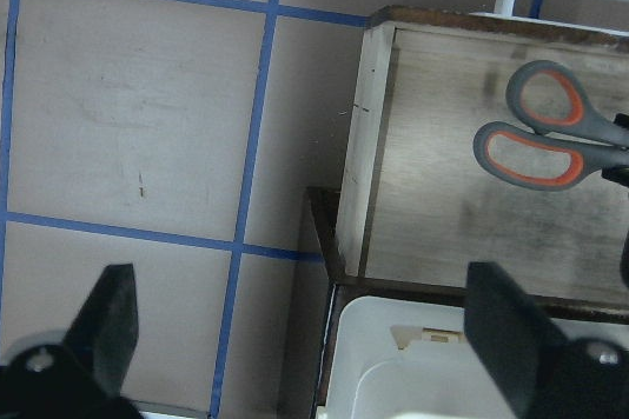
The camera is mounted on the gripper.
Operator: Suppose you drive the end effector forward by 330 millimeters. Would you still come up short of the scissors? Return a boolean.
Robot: false
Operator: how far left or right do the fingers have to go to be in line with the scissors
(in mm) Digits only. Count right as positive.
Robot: 202
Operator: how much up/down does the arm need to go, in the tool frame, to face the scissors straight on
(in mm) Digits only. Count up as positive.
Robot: 3
